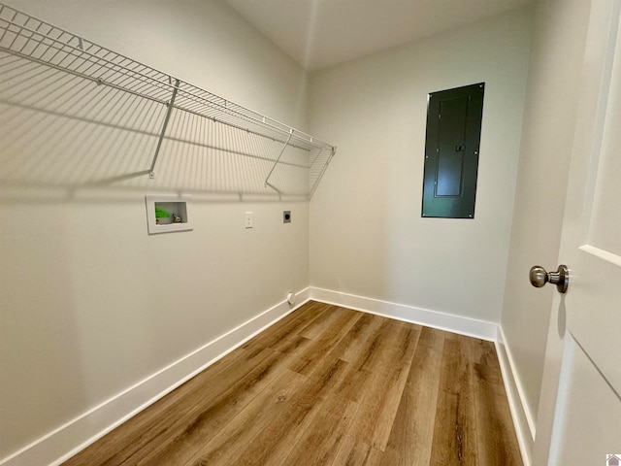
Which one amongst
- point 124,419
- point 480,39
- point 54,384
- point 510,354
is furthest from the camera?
point 480,39

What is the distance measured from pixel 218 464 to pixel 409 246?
1.89m

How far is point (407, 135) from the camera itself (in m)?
2.04

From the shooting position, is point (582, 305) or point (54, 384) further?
point (54, 384)

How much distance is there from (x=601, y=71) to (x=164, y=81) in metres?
1.63

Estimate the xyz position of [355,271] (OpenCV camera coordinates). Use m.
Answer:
(0.45, 0.38, 2.43)

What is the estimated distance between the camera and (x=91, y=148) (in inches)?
41.5

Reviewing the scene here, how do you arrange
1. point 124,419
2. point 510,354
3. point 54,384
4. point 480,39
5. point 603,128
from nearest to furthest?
point 603,128 < point 54,384 < point 124,419 < point 510,354 < point 480,39

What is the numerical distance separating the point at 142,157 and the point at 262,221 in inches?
37.1

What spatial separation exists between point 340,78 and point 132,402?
9.24 ft

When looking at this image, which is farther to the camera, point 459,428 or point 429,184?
point 429,184

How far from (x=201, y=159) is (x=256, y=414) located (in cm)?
147

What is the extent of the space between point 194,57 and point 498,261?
2.46 metres

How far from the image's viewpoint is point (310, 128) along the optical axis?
2.50 metres

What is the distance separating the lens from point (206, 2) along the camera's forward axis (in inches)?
57.4

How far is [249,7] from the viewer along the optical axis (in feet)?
5.26

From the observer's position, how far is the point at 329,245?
2.55m

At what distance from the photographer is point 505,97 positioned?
1684 millimetres

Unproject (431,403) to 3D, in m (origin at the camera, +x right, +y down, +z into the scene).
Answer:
(0.65, 0.92, 1.31)

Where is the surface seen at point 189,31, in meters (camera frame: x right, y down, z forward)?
(-0.69, -1.15, 1.38)

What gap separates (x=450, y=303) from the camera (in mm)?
2014

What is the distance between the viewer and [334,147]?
2379mm

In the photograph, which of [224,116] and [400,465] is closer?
[400,465]
